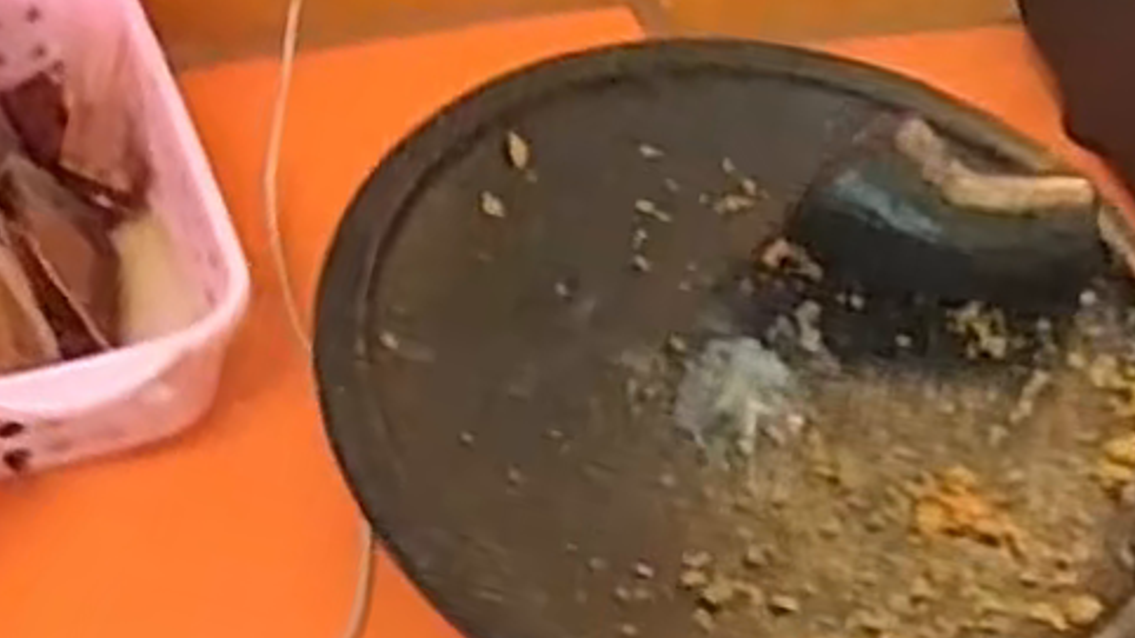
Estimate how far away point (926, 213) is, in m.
0.626
